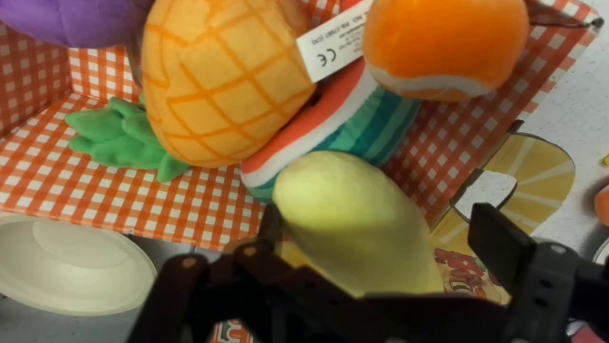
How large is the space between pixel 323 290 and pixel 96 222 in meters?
0.153

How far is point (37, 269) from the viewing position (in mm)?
347

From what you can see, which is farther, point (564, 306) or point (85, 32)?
point (85, 32)

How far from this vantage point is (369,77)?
147 mm

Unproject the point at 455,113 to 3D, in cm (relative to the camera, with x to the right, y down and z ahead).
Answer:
(8.1, -3.2, 18.9)

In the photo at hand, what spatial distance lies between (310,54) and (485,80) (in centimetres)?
6.9

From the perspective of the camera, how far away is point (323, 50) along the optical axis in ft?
0.487

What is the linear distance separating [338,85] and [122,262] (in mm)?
314

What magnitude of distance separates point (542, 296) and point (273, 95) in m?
0.113

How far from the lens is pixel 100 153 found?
186 millimetres

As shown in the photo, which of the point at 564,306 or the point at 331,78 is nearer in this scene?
the point at 564,306

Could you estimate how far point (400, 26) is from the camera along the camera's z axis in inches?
4.08

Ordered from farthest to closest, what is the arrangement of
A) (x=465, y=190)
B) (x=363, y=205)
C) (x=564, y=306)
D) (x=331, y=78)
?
(x=465, y=190) > (x=331, y=78) > (x=363, y=205) > (x=564, y=306)

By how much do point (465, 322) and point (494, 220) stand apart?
0.217 feet

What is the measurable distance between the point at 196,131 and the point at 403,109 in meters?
0.089

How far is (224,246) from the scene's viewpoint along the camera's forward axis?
0.206 meters

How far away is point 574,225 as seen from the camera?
352mm

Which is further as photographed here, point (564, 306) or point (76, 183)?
point (76, 183)

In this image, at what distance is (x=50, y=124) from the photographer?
0.701ft

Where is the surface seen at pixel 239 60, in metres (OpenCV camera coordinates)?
(-0.026, -0.044, 0.136)

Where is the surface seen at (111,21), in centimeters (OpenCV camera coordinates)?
(-8.8, -6.8, 15.8)

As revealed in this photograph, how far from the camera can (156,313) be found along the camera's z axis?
0.287 ft

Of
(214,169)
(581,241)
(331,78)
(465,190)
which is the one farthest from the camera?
(581,241)
